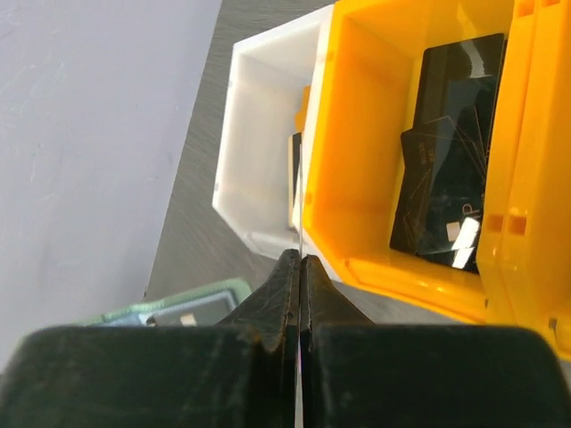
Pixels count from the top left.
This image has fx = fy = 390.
[INFO] point x=79, y=258 range from camera (cm): 65
[INFO] point x=377, y=55 camera depth (cm): 25
[INFO] point x=123, y=147 farther than point x=436, y=207 by (cm): 37
[INFO] depth order point x=128, y=113 vs point x=506, y=73 - farther: point x=128, y=113
[INFO] real distance point x=436, y=207 to point x=123, y=147 (cm): 52
[INFO] point x=382, y=67 distance from viewpoint (cm): 25
[INFO] point x=382, y=67 ↔ point x=79, y=258 distance (cm): 59
